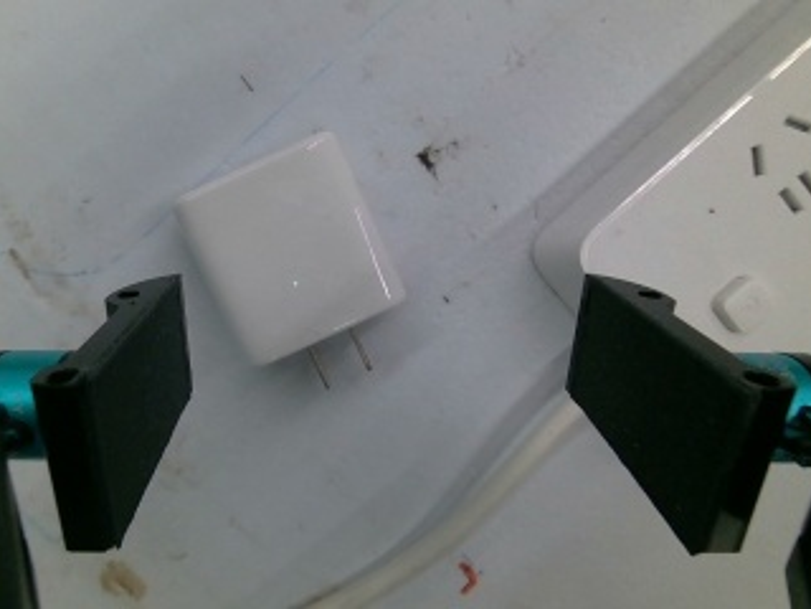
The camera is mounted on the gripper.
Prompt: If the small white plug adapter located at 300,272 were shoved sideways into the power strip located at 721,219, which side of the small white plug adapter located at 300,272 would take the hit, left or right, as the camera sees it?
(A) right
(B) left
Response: A

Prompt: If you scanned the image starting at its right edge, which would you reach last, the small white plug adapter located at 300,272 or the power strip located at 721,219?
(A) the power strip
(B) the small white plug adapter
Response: B

